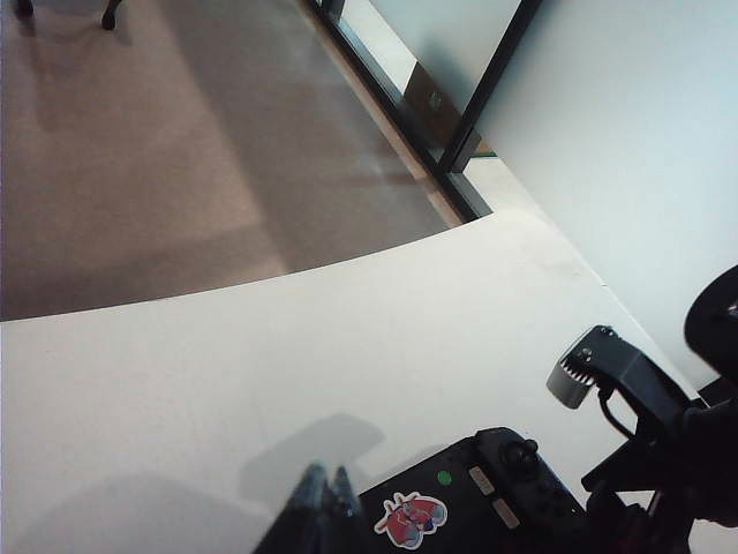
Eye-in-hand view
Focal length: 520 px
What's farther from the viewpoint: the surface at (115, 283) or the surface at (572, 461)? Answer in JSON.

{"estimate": "surface at (115, 283)"}

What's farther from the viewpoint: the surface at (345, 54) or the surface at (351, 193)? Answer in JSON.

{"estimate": "surface at (345, 54)"}

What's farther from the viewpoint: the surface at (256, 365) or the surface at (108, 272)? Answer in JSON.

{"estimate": "surface at (108, 272)"}

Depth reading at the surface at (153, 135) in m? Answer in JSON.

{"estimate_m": 1.56}

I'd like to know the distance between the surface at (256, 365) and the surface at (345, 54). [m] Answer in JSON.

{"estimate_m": 2.07}

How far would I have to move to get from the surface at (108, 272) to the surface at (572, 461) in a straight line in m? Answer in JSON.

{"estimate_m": 1.13}

